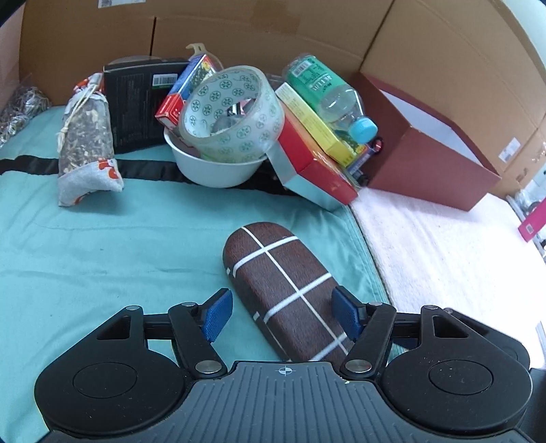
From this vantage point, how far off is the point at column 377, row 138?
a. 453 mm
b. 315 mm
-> b.
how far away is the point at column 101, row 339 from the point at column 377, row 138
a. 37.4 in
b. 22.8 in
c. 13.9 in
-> c.
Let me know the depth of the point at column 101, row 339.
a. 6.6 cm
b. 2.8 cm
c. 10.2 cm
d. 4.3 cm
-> a.
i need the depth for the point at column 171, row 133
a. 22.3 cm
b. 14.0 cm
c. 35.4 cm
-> a.
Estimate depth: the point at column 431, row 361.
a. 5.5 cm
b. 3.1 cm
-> a.
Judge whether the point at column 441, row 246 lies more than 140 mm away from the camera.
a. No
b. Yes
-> b.
